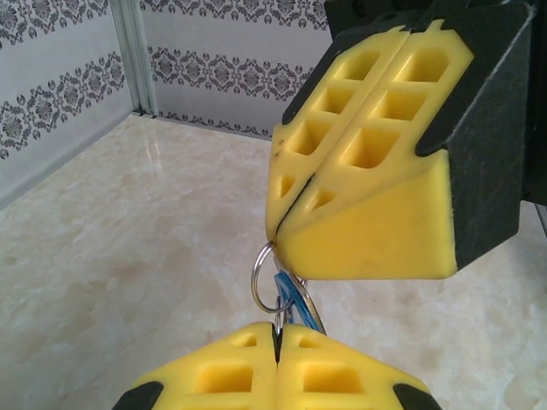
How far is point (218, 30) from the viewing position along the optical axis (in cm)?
65.7

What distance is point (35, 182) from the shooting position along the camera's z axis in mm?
550

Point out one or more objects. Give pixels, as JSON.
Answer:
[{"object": "keys", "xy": [291, 299]}, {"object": "keyring", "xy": [255, 279]}]

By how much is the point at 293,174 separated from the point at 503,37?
0.052 m

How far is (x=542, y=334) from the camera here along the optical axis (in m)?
0.368

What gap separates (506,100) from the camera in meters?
0.076

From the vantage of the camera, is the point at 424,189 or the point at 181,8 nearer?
the point at 424,189

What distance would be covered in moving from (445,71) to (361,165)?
2.6 cm

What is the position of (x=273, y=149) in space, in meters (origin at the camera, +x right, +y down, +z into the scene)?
(0.000, -0.015, 0.100)

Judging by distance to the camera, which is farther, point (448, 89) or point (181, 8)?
point (181, 8)

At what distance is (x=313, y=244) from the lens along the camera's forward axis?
8.2 cm

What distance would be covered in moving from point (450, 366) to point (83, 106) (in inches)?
26.28

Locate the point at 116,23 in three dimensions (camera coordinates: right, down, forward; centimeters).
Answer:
(-28.6, -33.2, 67.4)

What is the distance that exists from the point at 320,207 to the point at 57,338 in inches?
14.67

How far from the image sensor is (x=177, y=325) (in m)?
0.368

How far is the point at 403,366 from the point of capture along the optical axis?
0.340 metres

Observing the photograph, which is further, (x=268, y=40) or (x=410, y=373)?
(x=268, y=40)

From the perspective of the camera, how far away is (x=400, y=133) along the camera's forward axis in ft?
0.253
